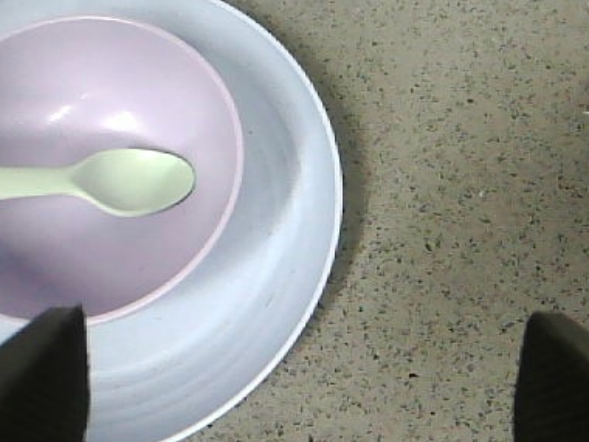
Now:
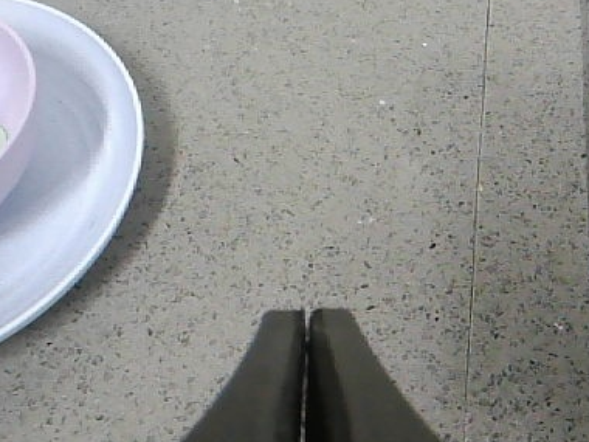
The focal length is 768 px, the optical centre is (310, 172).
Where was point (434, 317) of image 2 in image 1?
out of view
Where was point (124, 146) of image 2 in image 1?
[319, 234]
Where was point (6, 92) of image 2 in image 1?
[203, 139]
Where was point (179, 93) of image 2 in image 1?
[379, 150]
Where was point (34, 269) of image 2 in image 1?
[208, 355]
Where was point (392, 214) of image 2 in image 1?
out of view
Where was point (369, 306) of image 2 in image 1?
out of view
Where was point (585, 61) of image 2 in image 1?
out of view
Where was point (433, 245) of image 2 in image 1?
out of view
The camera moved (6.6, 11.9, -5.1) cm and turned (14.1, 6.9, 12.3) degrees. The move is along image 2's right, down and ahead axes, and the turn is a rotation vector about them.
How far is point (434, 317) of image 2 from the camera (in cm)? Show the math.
Match in image 1: out of view, so can't triangulate
Depth by eye ≈ 33.2 cm
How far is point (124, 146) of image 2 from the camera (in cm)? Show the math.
Match in image 1: (319, 234)
Lens distortion: small
Without the rotation = (319, 234) rotated by (-14.1, -6.9, -12.3) degrees = (259, 438)
Shift in y = 438 - 146 = 292 px
Pixels from centre = 438 - 172 = 266 px
Depth = (focal length * move down - pixels from centre * move ahead) / shift = (768 * 11.9 - 266 * (-5.1)) / 292 = (9139.2 - (-1356.6)) / 292 = 10495.8 / 292 = 35.9 cm
